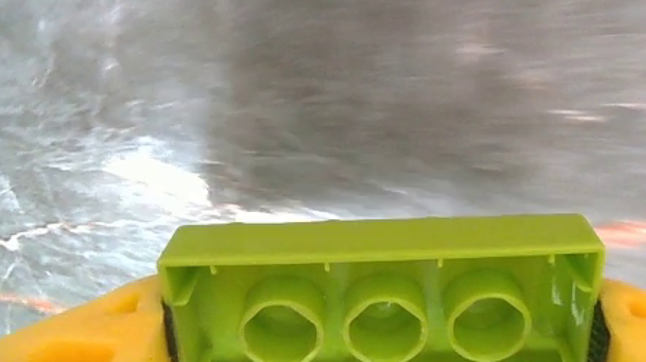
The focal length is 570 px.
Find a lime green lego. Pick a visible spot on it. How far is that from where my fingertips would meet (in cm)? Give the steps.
Where the fingertips would meet: pixel (394, 311), depth ≈ 9.3 cm
Lime green lego: pixel (435, 316), depth ≈ 9.1 cm
Ahead = object depth - fingertip depth = 9.1 - 9.3 = -0.2 cm
Right of the fingertips ≈ 0.7 cm
Down from the fingertips ≈ 0.0 cm
Straight-line distance = sqrt(ahead^2 + right^2 + down^2) = sqrt((-0.2)^2 + 0.7^2 + 0.0^2) = 0.7 cm
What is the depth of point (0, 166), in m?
0.118
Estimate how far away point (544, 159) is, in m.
0.124
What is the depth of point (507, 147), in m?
0.123
